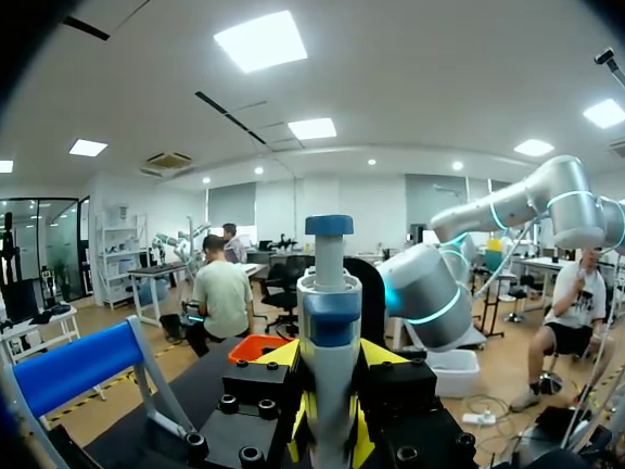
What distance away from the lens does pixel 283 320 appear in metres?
2.641

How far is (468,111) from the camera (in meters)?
2.068

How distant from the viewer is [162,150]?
298.9cm

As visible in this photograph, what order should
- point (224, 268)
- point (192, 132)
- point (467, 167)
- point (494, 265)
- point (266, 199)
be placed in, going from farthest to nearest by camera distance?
point (266, 199), point (467, 167), point (192, 132), point (494, 265), point (224, 268)

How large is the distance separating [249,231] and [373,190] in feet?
10.735

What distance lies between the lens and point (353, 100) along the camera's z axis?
229.8 centimetres

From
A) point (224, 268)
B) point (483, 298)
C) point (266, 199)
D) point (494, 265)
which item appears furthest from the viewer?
point (266, 199)

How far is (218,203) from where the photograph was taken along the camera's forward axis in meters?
5.991

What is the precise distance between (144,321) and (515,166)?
23.591 ft

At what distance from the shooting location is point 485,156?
3.201 metres

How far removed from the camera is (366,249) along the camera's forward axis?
5.254m

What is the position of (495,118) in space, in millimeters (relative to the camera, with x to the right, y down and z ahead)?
(2325, -1604, 2016)

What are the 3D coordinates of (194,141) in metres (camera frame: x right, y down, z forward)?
(-1.806, -1.449, 3.002)

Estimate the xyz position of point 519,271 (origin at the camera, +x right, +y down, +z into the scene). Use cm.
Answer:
(355.5, 55.2, 274.7)

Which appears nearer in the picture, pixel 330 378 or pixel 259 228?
pixel 330 378

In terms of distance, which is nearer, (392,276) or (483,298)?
(392,276)

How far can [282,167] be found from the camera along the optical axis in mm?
4668

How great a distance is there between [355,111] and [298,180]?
315.0 cm

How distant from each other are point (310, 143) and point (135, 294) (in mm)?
3654

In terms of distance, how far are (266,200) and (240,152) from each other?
2.018 meters

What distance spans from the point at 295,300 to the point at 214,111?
243.9 centimetres

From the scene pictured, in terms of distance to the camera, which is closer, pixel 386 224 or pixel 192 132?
pixel 192 132

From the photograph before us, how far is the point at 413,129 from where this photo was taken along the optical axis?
293.5 centimetres
